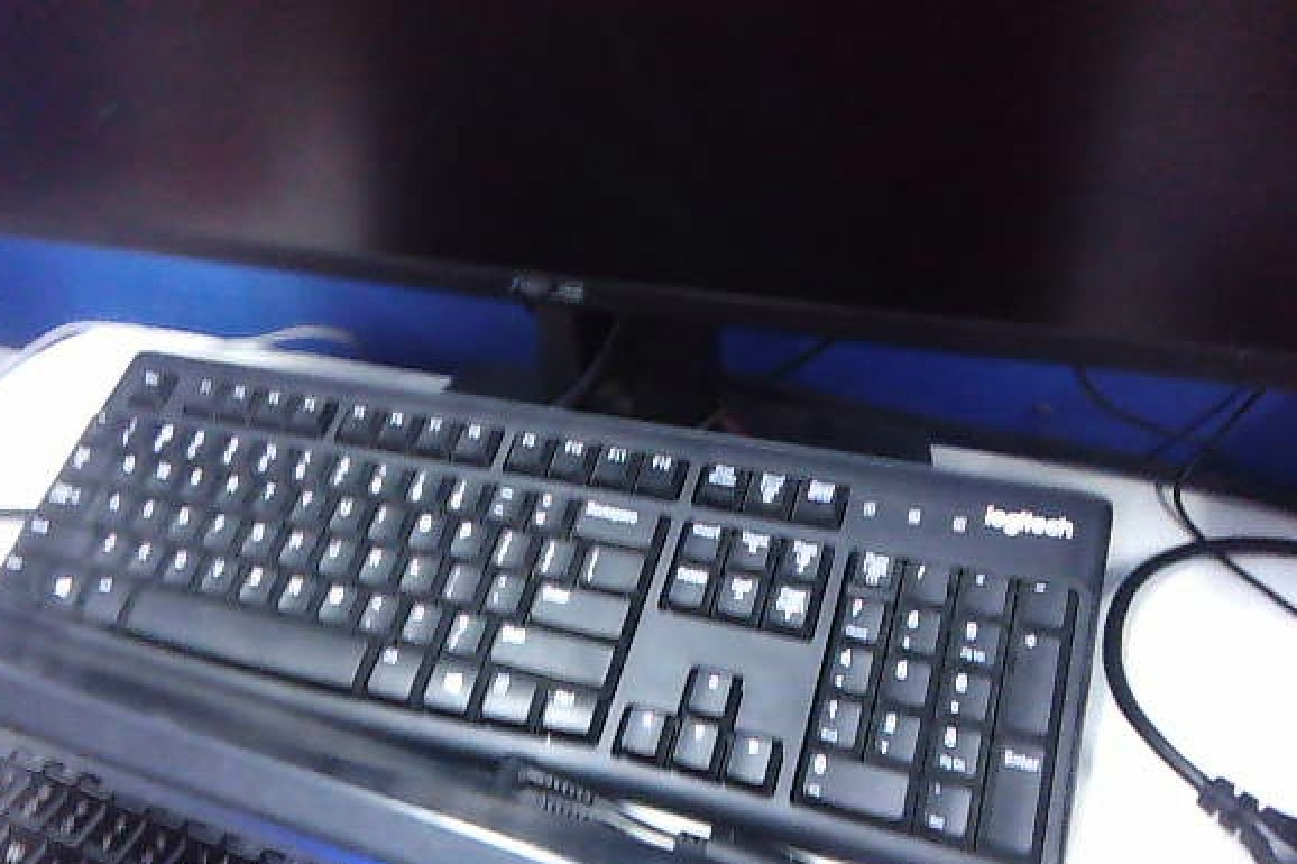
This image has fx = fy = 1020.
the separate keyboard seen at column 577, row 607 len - 44.0 cm.
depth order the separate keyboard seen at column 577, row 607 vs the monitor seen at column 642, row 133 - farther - The separate keyboard.
